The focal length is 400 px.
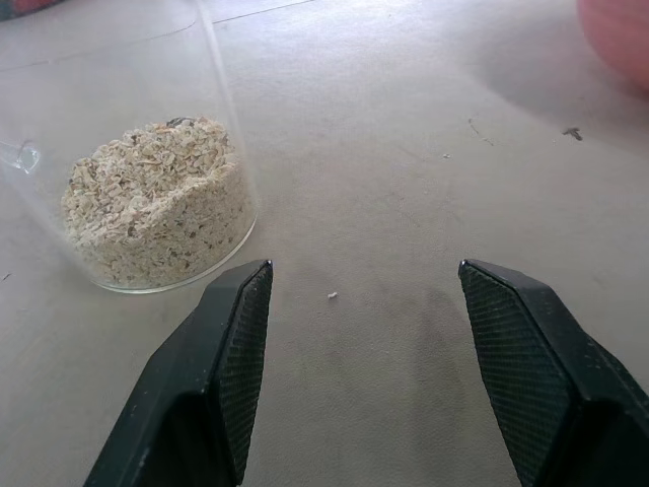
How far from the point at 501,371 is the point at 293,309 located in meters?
0.063

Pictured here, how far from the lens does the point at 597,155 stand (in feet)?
0.516

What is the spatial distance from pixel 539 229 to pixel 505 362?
2.90 inches

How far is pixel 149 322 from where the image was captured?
0.420 ft

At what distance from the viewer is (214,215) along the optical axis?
0.427ft

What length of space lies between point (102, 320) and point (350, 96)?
0.486 ft

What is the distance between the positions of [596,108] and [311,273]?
15.0 cm

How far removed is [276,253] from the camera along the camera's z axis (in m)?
0.139

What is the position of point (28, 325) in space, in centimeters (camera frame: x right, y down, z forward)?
(-9.9, 2.6, 12.8)

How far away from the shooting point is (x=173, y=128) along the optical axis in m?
0.131

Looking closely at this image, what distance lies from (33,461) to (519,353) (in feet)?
0.386

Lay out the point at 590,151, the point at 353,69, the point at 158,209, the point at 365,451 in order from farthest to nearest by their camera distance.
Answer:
the point at 353,69
the point at 590,151
the point at 158,209
the point at 365,451

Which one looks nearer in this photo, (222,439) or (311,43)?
(222,439)

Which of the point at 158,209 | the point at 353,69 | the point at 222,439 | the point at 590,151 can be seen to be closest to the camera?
the point at 222,439

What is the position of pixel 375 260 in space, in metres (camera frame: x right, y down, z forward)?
(0.014, 0.005, 0.132)

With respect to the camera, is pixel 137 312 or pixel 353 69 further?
pixel 353 69

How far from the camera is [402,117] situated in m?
0.185

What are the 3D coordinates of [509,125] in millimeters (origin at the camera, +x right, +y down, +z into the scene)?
(77, -53, 174)

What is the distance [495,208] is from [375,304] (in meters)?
0.059

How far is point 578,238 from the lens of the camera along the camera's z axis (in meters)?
0.130

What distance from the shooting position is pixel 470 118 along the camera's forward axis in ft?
0.590

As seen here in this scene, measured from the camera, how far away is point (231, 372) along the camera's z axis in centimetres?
6.4

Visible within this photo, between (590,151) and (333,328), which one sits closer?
(333,328)
